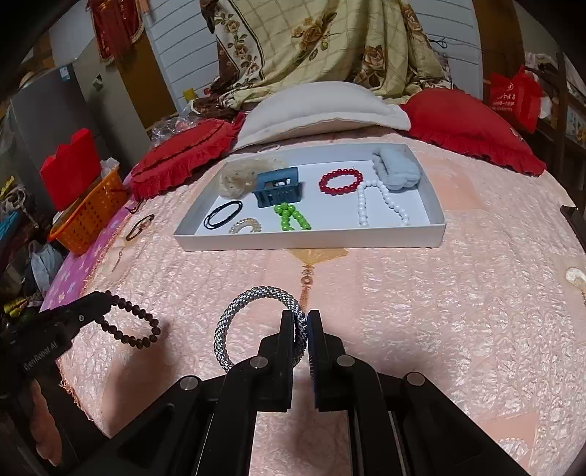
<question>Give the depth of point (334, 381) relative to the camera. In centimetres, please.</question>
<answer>About 7.2 cm.</answer>
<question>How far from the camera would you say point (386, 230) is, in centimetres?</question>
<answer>The depth is 20.6 cm.</answer>
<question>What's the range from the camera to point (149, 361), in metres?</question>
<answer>Its depth is about 0.198 m.</answer>
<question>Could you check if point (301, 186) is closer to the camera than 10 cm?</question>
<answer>no</answer>
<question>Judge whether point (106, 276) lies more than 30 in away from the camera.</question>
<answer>no</answer>
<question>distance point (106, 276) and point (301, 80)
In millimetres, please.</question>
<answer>~927 mm</answer>
